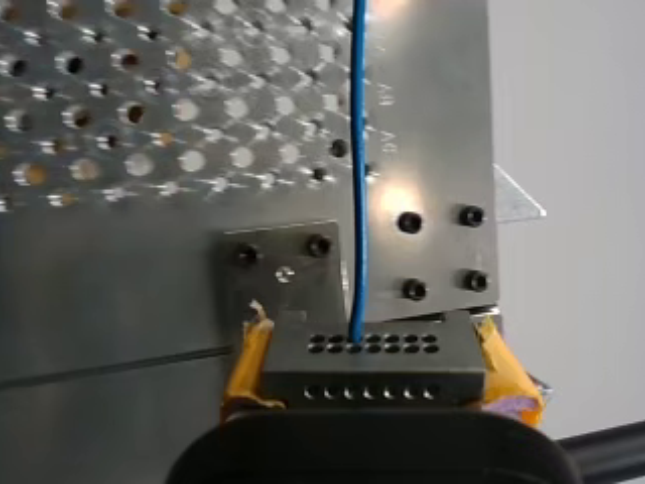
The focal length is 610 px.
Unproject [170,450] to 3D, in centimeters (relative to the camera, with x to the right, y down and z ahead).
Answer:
(-6.4, 8.8, 25.8)

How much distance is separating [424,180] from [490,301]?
2.55 inches

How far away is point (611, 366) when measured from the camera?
34.1cm

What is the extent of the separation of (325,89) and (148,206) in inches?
3.42

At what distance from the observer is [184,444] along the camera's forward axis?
259mm

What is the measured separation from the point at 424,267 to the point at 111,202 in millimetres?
134

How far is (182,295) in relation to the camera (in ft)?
0.831

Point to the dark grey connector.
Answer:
(373, 368)

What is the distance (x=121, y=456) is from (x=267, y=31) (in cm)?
18.3

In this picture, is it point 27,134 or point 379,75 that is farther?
point 379,75

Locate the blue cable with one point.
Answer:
(357, 182)

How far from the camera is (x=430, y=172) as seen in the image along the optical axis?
268 mm

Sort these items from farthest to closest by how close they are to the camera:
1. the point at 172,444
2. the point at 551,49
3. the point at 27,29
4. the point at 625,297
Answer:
the point at 625,297
the point at 551,49
the point at 172,444
the point at 27,29

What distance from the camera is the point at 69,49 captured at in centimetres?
23.9

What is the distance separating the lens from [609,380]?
0.342 m

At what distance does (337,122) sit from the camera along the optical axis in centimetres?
25.9

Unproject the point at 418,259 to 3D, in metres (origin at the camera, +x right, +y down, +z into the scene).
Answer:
(0.043, 0.008, 0.271)

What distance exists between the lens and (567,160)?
31.8cm

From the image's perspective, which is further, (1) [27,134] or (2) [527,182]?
(2) [527,182]
